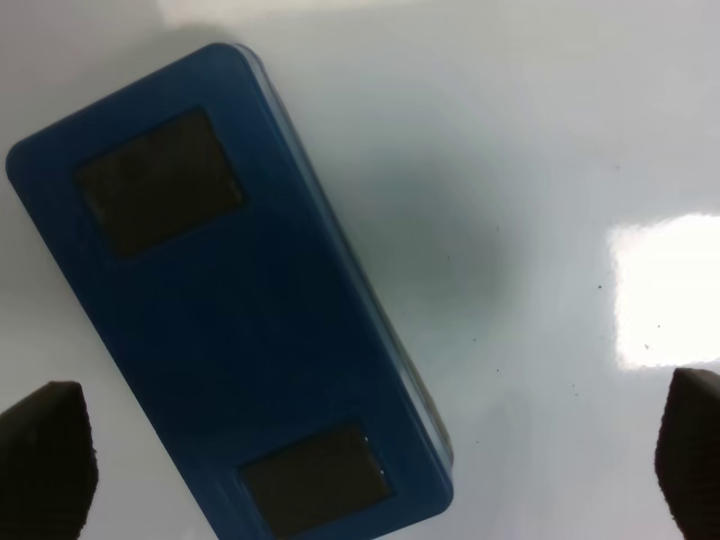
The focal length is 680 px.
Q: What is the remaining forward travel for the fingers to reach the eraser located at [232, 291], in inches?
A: 1.3 in
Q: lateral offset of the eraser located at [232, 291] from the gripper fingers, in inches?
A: left: 1.2 in
